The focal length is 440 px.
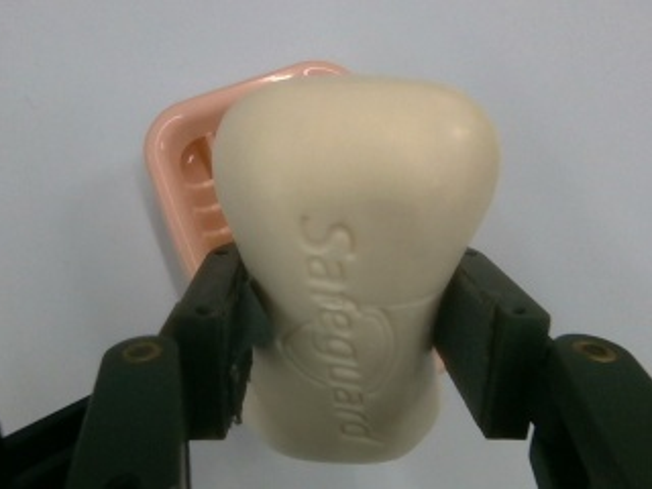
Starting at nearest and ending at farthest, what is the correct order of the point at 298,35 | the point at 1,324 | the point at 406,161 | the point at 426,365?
the point at 406,161
the point at 426,365
the point at 1,324
the point at 298,35

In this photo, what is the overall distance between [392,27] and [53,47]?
0.150 m

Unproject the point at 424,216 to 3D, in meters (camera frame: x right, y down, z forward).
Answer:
(0.016, -0.005, 0.075)

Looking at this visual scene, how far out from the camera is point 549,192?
203 mm

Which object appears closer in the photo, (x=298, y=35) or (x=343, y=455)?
(x=343, y=455)

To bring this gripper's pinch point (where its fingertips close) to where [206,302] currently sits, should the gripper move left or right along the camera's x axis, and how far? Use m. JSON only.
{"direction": "left", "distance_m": 0.023}

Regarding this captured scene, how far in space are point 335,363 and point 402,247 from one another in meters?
0.028

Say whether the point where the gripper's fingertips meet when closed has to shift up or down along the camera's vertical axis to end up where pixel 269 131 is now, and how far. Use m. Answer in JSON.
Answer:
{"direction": "up", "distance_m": 0.025}

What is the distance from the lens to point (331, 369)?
0.089 metres

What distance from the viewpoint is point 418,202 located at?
0.242 ft

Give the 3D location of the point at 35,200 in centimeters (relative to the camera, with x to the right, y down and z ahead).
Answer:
(-11.5, -1.7, 16.8)

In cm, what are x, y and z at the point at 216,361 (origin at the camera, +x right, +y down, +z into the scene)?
(-1.8, 1.9, 7.0)

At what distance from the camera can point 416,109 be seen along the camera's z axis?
0.241 ft

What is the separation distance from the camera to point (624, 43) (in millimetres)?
225

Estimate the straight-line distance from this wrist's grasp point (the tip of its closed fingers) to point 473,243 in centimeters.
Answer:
10.1

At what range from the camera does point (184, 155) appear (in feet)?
0.515

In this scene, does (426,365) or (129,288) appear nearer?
(426,365)

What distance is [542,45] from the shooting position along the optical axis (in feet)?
0.714

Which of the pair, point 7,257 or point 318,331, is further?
point 7,257

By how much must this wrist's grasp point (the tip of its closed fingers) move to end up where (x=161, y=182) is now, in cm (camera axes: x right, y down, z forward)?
(-5.8, -2.7, 3.4)

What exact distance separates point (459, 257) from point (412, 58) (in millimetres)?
149

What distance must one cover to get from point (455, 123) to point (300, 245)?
33 millimetres

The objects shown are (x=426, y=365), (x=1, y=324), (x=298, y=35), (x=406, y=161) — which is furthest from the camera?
(x=298, y=35)

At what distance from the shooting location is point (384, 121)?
7.2 cm

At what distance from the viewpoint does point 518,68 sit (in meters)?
0.213

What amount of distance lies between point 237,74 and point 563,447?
17.8cm

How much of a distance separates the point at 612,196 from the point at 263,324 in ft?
0.622
